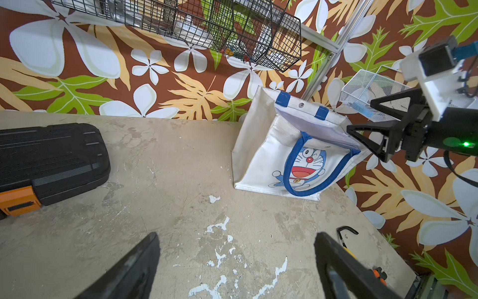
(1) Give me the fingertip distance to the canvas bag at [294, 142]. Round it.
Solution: about 32 cm
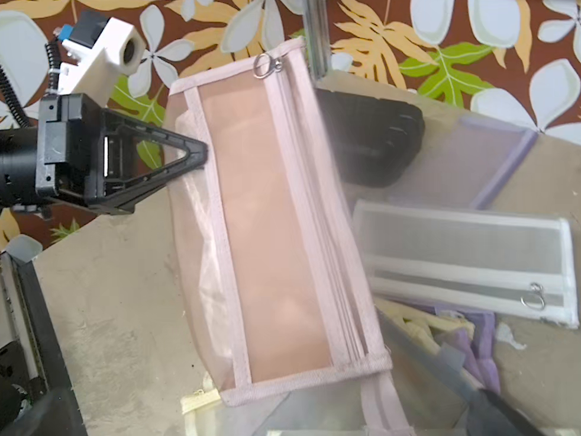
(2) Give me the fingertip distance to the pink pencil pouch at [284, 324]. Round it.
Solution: about 16 cm
